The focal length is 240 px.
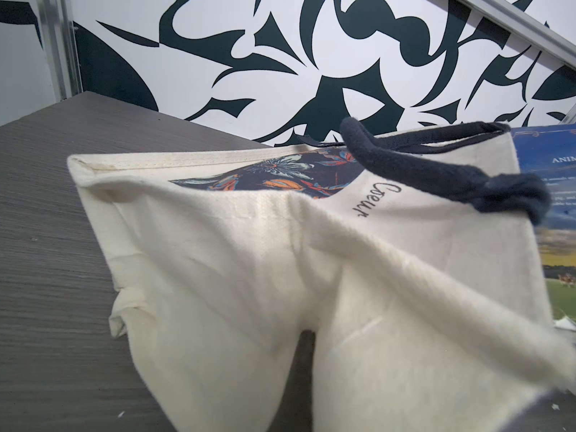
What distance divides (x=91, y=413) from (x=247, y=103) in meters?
0.536

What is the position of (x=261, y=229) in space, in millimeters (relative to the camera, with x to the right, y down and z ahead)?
(-9, 5, 92)

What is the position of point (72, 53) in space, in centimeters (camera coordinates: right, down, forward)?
(-41.0, -29.3, 49.8)

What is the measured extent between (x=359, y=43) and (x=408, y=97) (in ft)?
0.581

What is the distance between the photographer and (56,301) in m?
0.222

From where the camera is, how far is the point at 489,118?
23.87 inches

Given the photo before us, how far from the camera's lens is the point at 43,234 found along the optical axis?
0.263 meters

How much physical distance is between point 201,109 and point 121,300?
47.6 centimetres

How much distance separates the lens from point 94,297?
231mm

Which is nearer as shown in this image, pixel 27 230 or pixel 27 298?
pixel 27 298

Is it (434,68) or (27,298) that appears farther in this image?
(434,68)

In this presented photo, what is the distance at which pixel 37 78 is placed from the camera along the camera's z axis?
0.482 m

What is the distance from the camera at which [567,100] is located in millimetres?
582

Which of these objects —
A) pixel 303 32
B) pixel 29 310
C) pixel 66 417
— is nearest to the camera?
pixel 66 417

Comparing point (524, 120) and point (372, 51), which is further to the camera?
point (524, 120)

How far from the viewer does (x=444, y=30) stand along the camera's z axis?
0.493 m

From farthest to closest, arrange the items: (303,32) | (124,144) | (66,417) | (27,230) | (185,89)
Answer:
(185,89), (303,32), (124,144), (27,230), (66,417)

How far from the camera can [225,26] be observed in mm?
486

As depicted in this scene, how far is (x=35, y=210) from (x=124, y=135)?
19.9 centimetres

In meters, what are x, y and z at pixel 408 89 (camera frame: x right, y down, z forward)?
(0.298, -0.293, 0.560)

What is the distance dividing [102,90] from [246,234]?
0.641m

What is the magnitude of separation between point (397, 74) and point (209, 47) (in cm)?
42.4

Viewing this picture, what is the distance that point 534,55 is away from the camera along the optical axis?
518 millimetres
